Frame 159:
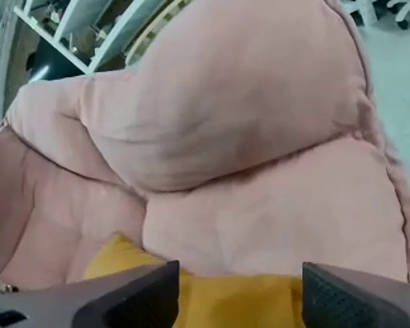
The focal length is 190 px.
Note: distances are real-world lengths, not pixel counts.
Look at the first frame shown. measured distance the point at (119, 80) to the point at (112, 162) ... 140 mm.
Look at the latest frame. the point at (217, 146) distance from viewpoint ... 166 mm.
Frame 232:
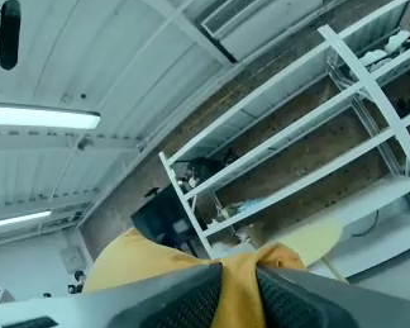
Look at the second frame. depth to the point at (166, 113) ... 3105 mm.
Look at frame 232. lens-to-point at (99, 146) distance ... 2757 mm.
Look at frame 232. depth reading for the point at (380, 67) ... 1016 mm.
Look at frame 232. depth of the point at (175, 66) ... 2283 mm.
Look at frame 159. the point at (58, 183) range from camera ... 393 mm.
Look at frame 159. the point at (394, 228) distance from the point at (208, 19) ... 210 mm.
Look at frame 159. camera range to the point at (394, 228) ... 94 mm.
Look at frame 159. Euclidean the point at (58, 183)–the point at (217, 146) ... 415 mm.
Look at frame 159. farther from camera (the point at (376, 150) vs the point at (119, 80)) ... The point at (119, 80).
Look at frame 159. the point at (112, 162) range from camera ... 337 mm.
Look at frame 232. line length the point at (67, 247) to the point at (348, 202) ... 6420 mm.
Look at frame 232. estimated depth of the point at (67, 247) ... 4651 mm.
